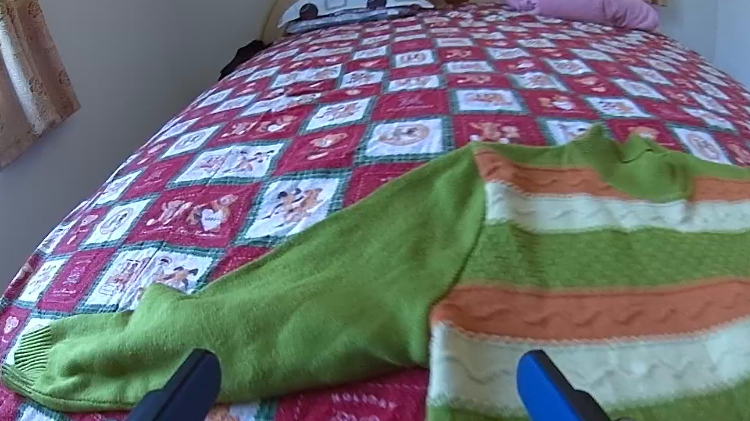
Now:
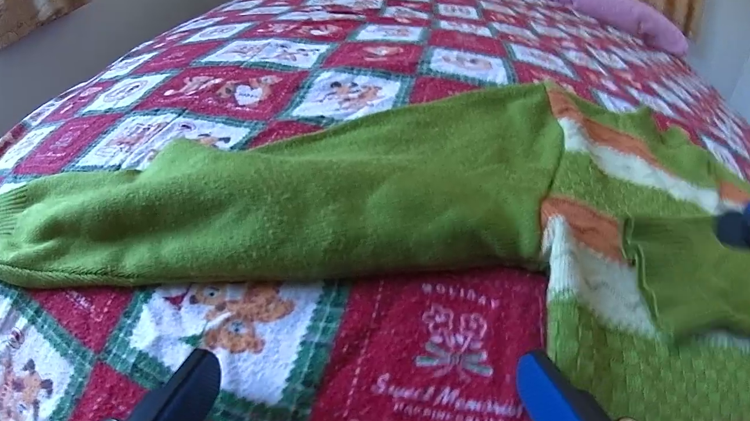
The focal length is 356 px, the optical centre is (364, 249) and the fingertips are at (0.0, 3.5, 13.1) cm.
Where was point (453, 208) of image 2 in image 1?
[347, 331]
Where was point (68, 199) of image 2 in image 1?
[82, 342]
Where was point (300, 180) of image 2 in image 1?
[230, 325]
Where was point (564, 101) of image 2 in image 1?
[492, 160]
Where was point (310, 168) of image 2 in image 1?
[237, 313]
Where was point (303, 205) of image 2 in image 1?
[232, 347]
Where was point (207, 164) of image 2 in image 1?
[168, 314]
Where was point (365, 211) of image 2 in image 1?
[276, 345]
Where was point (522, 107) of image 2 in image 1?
[449, 179]
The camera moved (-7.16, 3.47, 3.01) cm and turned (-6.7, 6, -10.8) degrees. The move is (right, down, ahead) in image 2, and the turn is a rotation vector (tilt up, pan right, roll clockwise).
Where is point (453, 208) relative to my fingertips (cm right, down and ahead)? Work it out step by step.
Same point in image 1: (347, 331)
Lens distortion: small
Without the rotation = (347, 331) rotated by (6.7, -6, 10.8) degrees = (299, 281)
Disparity in x = 299 - 453 = -154 px
Pixels from centre = 299 - 364 = -65 px
Depth = (focal length * move right - pixels from centre * move ahead) / disparity = (356 * (-7.16) - (-65) * 3.01) / (-154) = (-2548.96 - (-195.65)) / (-154) = -2353.31 / (-154) = 15.3 cm
Right of the camera = (x - centre x) * depth / focal length = (453 - 364) * 15.3 / 356 = 3.8 cm
Down from the camera = (y - centre y) * depth / focal length = (208 - 249) * 15.3 / 356 = -1.8 cm
From the fingertips = (right, down, depth) - fingertips = (3.8, -1.8, 15.3) - (0.0, 3.5, 13.1) = (3.8, -5.3, 2.2) cm
If I closed now, would that point be between the fingertips? no
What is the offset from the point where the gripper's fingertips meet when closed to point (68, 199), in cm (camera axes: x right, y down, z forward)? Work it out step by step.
Same point in image 1: (82, 342)
Lens distortion: too large to triangulate
Depth ~ 16.0 cm
Right of the camera ~ -18.1 cm
Down from the camera ~ -3.1 cm
From the fingertips = (right, down, depth) - fingertips = (-18.1, -3.1, 16.0) - (0.0, 3.5, 13.1) = (-18.1, -6.6, 2.9) cm
If I closed now, would that point be between the fingertips? no
